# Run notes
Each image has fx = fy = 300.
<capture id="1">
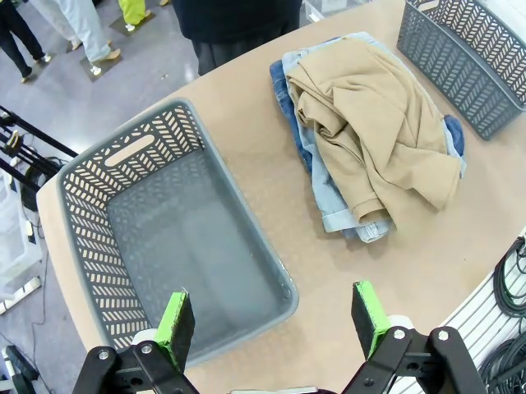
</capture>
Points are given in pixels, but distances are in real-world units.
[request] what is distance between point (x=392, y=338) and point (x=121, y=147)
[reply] Roughly 40.4 cm.
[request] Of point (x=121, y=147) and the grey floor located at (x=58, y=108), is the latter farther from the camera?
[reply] Yes.
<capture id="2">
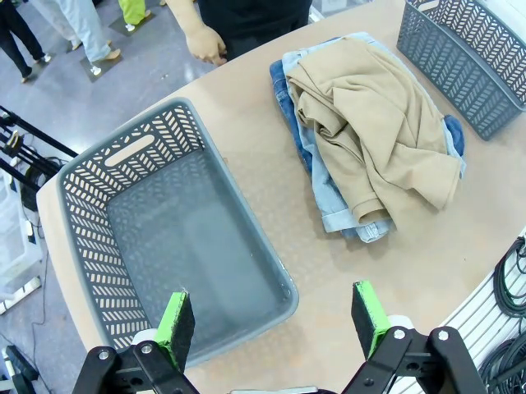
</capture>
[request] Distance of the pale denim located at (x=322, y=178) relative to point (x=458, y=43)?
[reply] Roughly 52.7 cm.
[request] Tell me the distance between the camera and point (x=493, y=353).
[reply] Roughly 43.3 cm.
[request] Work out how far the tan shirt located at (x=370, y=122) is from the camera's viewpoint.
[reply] Roughly 33.5 cm.
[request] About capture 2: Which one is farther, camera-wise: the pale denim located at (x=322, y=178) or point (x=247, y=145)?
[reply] Point (x=247, y=145).
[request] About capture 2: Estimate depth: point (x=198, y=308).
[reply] Roughly 40.1 cm.
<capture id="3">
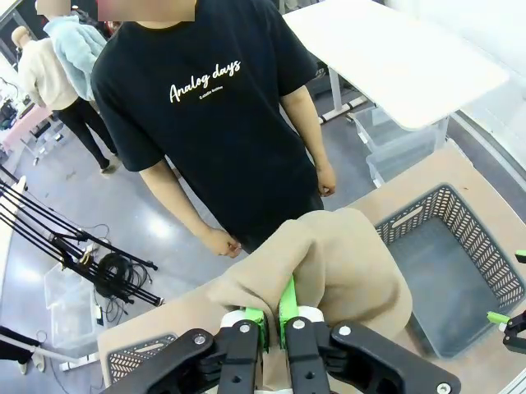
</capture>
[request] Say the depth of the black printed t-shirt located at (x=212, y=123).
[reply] Roughly 55.8 cm.
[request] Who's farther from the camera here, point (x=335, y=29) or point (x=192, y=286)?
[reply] Point (x=192, y=286).
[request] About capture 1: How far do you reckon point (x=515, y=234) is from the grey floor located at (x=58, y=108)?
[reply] Roughly 246.3 cm.
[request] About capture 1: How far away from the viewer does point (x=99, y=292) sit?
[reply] Roughly 32.0 cm.
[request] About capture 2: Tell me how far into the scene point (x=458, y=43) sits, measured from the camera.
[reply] Roughly 52.0 cm.
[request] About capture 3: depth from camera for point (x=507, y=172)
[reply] Roughly 140.1 cm.
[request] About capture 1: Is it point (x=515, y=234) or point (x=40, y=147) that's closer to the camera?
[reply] Point (x=515, y=234).
